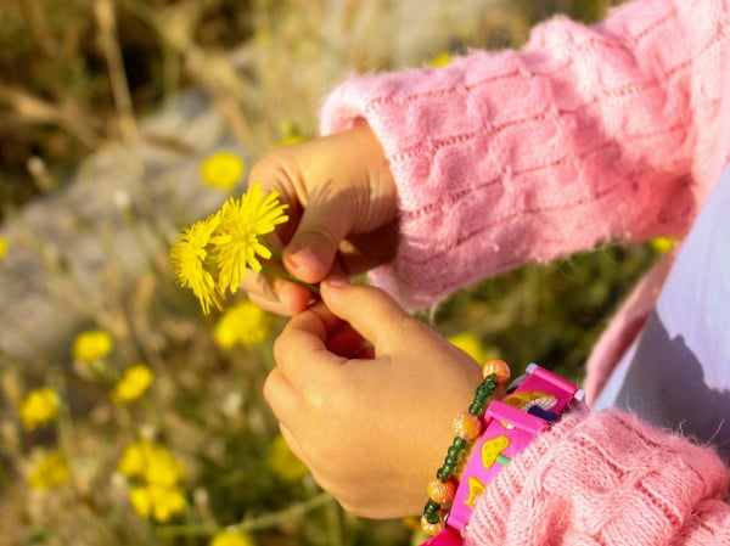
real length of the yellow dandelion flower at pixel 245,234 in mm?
27 mm
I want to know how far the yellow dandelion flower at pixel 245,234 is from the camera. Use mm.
307 mm
